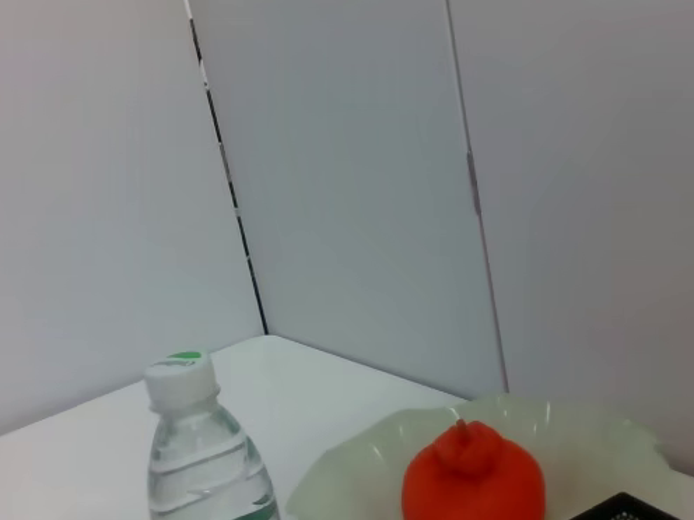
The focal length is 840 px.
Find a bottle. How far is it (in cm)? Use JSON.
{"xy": [220, 510], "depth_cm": 40.0}
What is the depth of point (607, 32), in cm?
50.5
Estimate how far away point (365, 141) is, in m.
0.737
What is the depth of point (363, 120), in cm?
73.2
